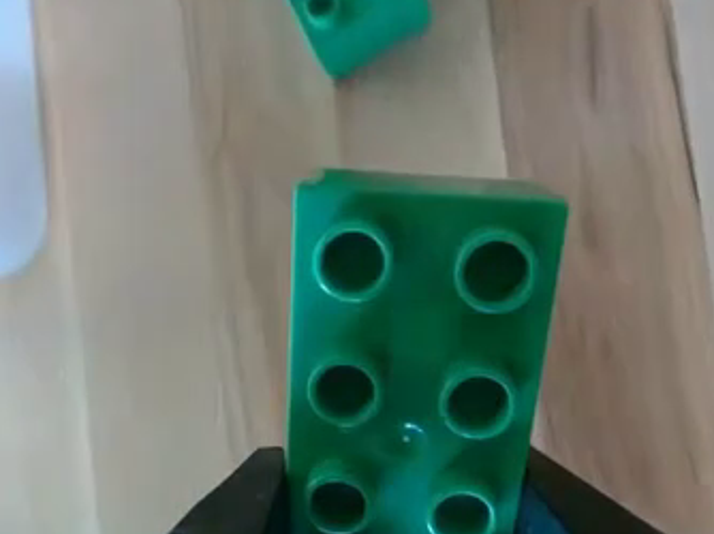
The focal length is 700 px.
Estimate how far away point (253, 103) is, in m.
0.200
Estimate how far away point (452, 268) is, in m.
0.080
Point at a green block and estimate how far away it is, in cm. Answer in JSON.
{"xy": [426, 253], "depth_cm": 8.0}
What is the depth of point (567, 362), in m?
0.175
